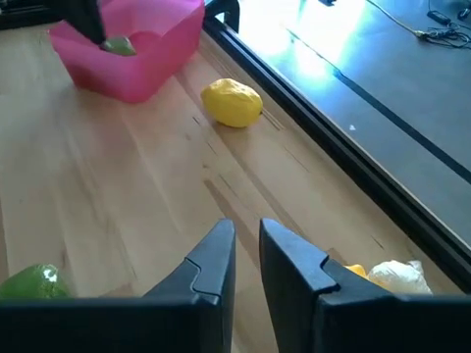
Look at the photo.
Which horizontal direction in the frame leads the green fruit at (37, 283) to the lemon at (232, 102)? Format: JSON
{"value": "right"}
To be placed on the green fruit at (37, 283), does the lemon have to go down or up in the frame? Format: JSON
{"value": "down"}
Versus the green fruit at (37, 283), is the lemon closer or farther in camera depth? Format: JSON
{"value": "farther"}
